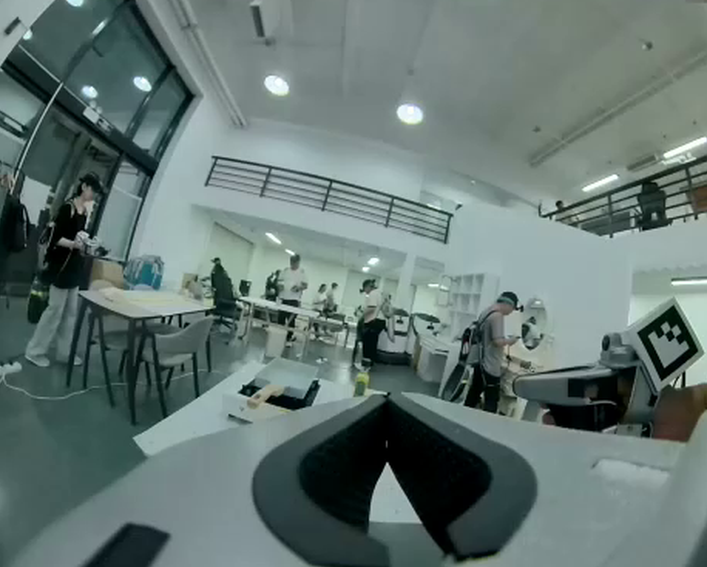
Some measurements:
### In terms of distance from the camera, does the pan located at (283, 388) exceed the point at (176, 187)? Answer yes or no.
No.

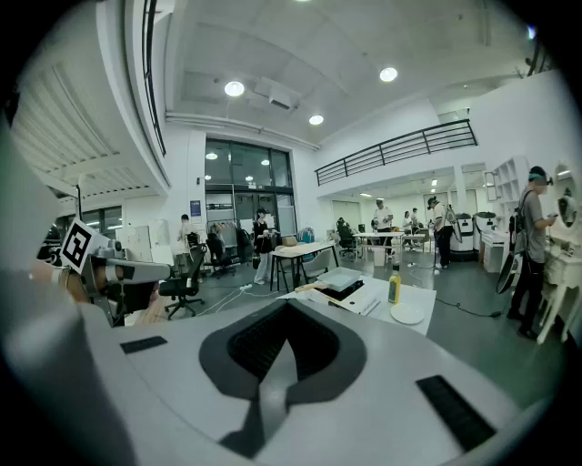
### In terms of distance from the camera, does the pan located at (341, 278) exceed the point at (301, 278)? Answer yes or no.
No.

